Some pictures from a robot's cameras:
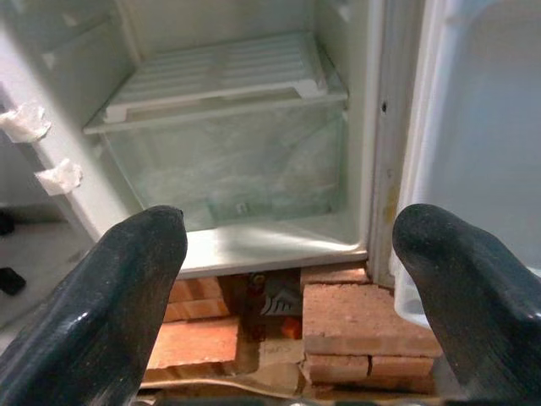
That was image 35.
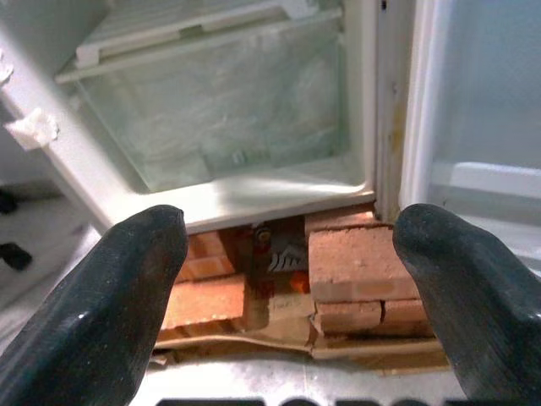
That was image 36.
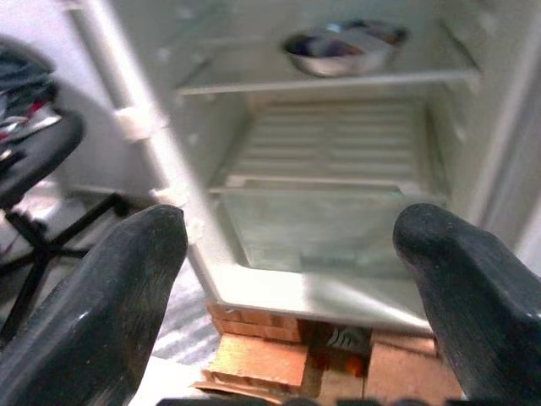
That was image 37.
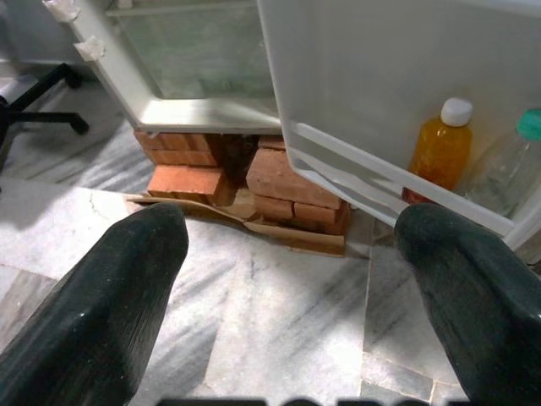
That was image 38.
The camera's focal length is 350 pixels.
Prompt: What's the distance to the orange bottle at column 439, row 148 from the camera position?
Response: approx. 39.5 centimetres

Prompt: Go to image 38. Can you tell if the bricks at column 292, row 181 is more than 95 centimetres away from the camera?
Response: no

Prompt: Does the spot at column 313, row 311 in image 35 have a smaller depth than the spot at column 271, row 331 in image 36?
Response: yes

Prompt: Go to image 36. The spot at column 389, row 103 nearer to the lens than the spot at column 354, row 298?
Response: yes

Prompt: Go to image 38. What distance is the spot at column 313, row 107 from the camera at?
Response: approx. 51.3 centimetres

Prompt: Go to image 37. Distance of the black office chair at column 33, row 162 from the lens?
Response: approx. 81.6 centimetres

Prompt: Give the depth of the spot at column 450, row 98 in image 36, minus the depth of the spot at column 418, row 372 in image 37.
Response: -30.9 centimetres

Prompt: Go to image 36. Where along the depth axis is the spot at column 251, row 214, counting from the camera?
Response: approx. 53.1 centimetres

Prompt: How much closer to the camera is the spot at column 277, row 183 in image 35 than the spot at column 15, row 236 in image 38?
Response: 45.8 centimetres

